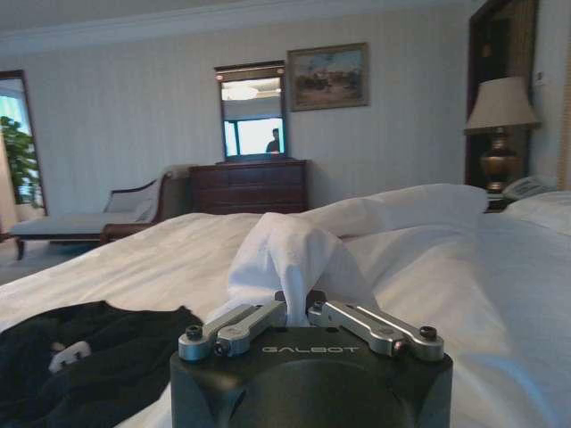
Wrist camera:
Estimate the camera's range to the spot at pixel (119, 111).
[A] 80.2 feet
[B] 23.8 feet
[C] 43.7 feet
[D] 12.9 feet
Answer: D
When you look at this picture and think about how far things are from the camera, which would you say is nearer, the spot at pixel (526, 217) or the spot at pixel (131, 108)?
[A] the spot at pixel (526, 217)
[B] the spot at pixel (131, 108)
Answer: A
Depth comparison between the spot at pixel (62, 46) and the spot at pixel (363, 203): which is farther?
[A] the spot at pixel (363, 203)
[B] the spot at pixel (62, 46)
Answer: B
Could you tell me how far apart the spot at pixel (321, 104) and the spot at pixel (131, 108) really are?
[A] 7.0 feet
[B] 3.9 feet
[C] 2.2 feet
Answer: A
